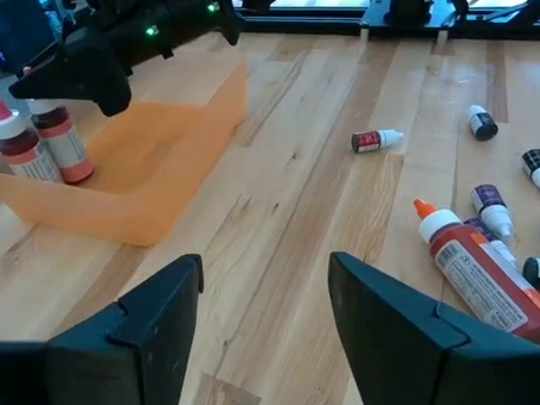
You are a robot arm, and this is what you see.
<question>Which side of the orange-capped red bottle at (504, 301) do I nudge, left or right, so it ends up closer to the middle of the image?</question>
<answer>right</answer>
<question>If you convert top-origin pixel y to y-up coordinates using y' = height - y, which has the larger y', the orange-capped red bottle at (504, 301) or the pink-tipped bottle at (26, 154)?</question>
<answer>the pink-tipped bottle</answer>
<question>Knock the pink-tipped bottle at (26, 154) into the orange-capped red bottle at (504, 301): which way does the orange-capped red bottle at (504, 301) go on camera, left or right?</question>
<answer>right</answer>
<question>Want the pink-tipped bottle at (26, 154) farther from the image centre? Push it from which side, right or left?</question>
<answer>right</answer>
<question>On a centred gripper, which side is a bumper pad against the orange tray at (155, 147) least needed, right or left?</question>
<answer>right</answer>
<question>Scrolling through this picture from its upper end, which of the orange-capped red bottle at (504, 301) or the pink-tipped bottle at (26, 154) do you come across first?</question>
<answer>the pink-tipped bottle</answer>
